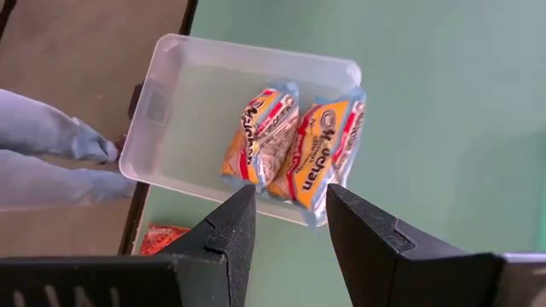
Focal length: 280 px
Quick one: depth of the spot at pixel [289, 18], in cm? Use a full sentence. The depth of the spot at pixel [289, 18] is 39.6 cm.
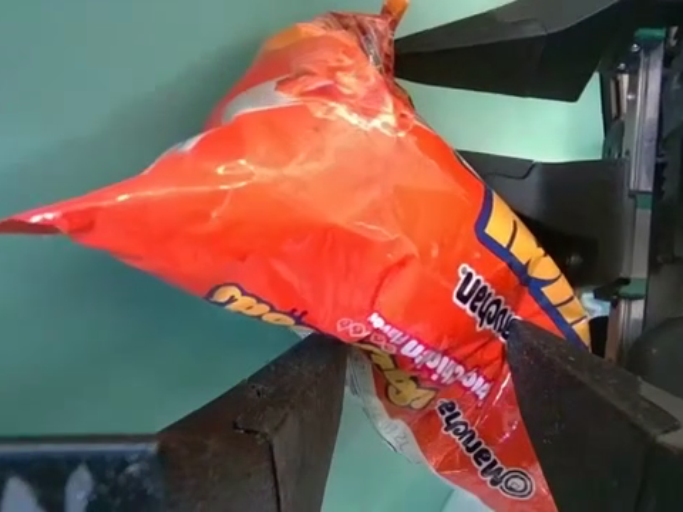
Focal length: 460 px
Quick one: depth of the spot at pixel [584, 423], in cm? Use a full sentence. The depth of the spot at pixel [584, 423] is 6.9 cm.
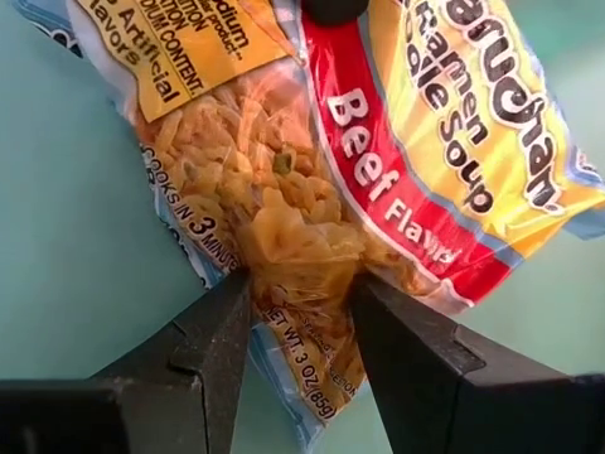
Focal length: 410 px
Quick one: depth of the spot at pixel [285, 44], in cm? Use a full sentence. The depth of the spot at pixel [285, 44] is 9.1 cm.
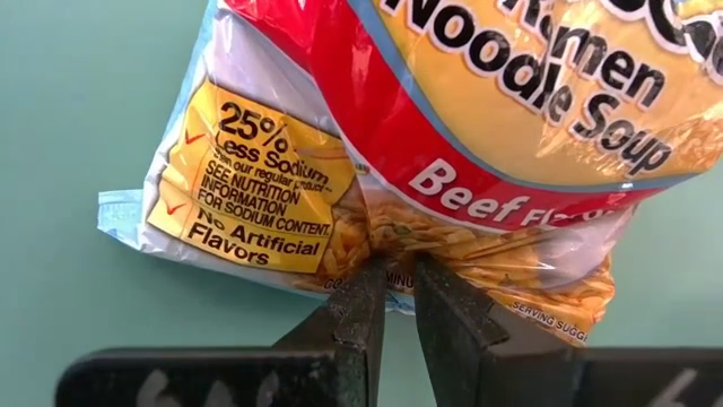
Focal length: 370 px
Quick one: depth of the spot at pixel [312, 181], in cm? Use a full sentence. The depth of the spot at pixel [312, 181] is 9.1 cm.
